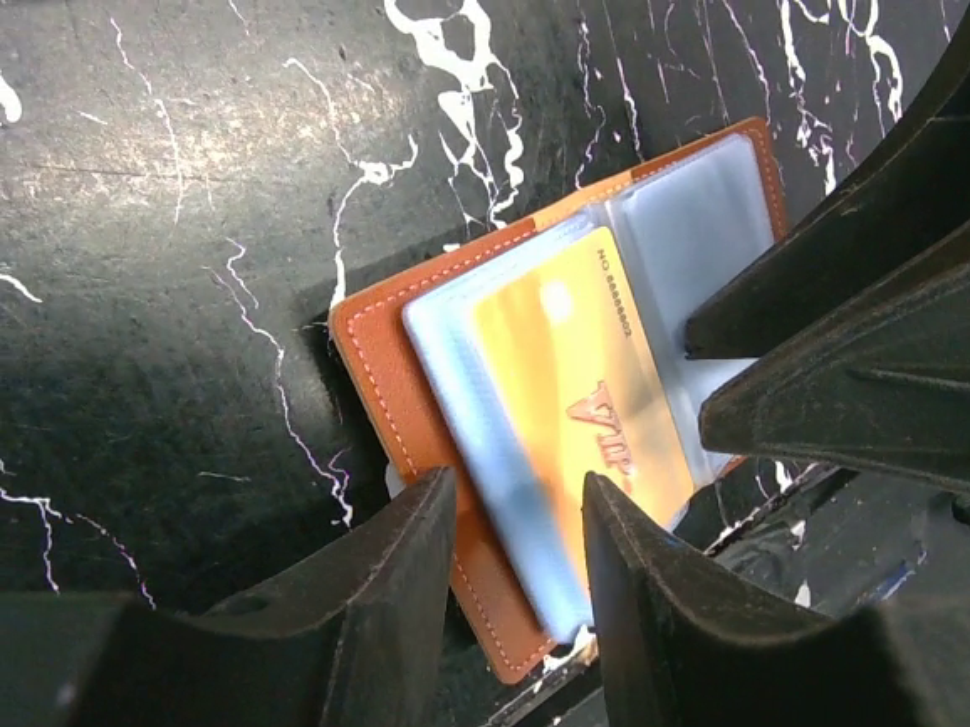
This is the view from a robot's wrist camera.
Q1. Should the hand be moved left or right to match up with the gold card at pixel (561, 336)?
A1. Pretty sure it's right.

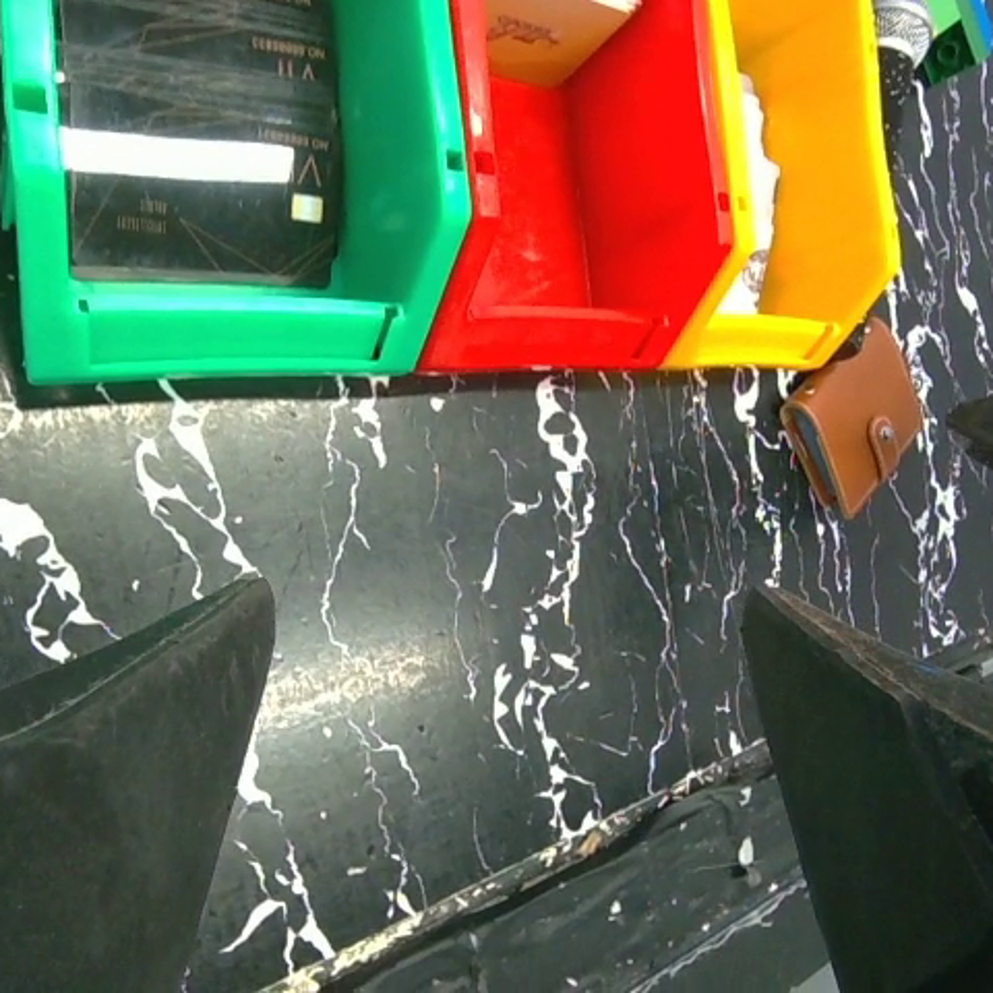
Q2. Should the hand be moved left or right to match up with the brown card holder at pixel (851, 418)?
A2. Pretty sure it's right.

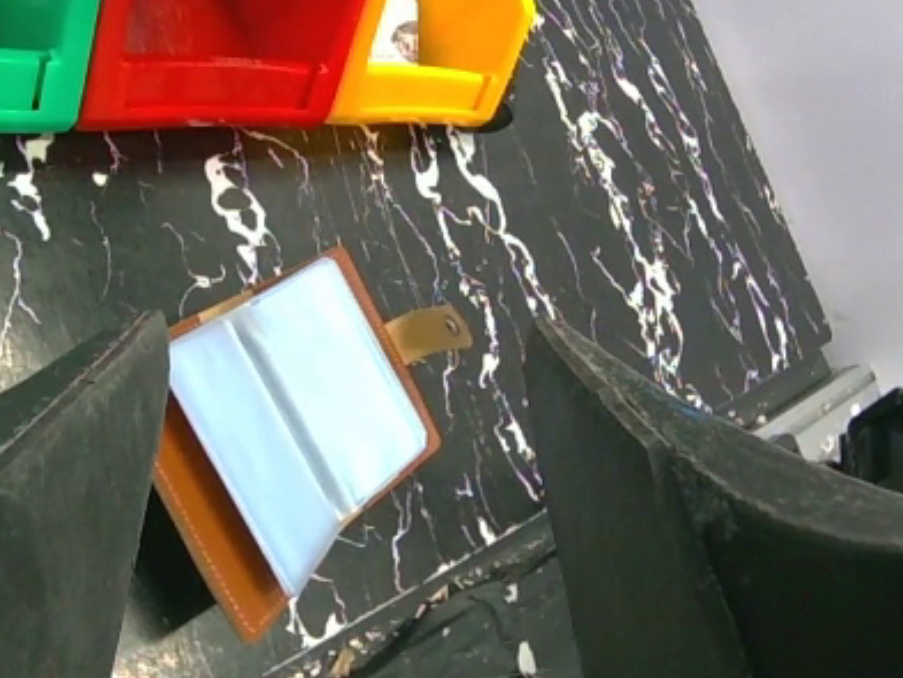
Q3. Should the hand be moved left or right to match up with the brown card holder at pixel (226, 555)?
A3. Pretty sure it's left.

